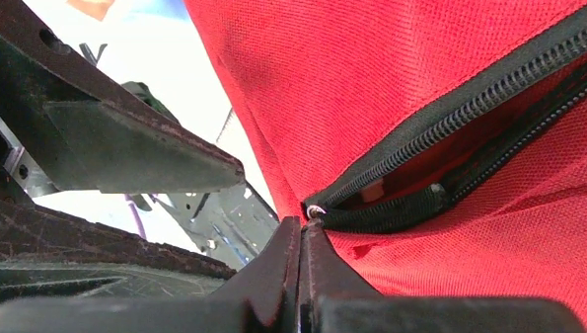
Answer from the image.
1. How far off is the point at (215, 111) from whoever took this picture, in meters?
0.365 m.
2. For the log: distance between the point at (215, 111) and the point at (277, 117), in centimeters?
approx 20.2 cm
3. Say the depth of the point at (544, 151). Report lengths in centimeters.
The depth is 11.6 cm.
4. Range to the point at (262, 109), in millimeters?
Depth: 180 mm.
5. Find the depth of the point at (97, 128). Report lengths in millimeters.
It's about 145 mm away.
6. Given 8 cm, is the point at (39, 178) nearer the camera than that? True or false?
False.
